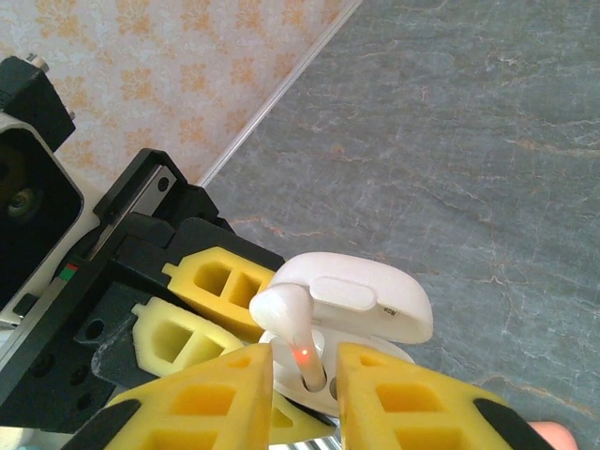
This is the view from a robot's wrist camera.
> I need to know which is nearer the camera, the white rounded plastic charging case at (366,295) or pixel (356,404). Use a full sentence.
Of the white rounded plastic charging case at (366,295) and pixel (356,404), the shallower in depth is pixel (356,404).
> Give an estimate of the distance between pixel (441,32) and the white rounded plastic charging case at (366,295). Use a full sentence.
As the crow flies, pixel (441,32) to the white rounded plastic charging case at (366,295) is 563mm.
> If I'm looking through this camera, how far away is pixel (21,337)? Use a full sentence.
From the lens, pixel (21,337) is about 108mm away.
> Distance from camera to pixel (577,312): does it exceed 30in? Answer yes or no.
no
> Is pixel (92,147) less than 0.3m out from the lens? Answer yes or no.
no
